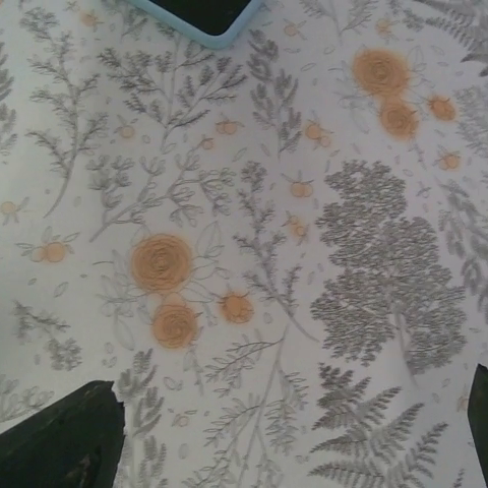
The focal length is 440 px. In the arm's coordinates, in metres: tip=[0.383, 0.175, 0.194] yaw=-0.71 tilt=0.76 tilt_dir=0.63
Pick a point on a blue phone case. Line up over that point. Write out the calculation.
Blue phone case: pixel (212, 41)
Spot straight below the gripper: (246, 386)
Offset right in the picture ~ -0.034 m
Offset up in the picture ~ 0.241 m
Picture right, in the arm's axes = (cos(yaw), sin(yaw)) = (cos(-0.71), sin(-0.71)) = (0.758, -0.652)
Picture up, in the arm's axes = (-sin(yaw), cos(yaw)) = (0.652, 0.758)
Move = offset right * picture right + offset up * picture up = -0.034 * (0.758, -0.652) + 0.241 * (0.652, 0.758) = (0.131, 0.205) m
New position = tip + move = (0.383, 0.175) + (0.131, 0.205) = (0.514, 0.380) m
Length of the move = sqrt(0.131**2 + 0.205**2) = 0.243 m
Lined up already (within 0.02 m)? 0.243 >= 0.02, so no
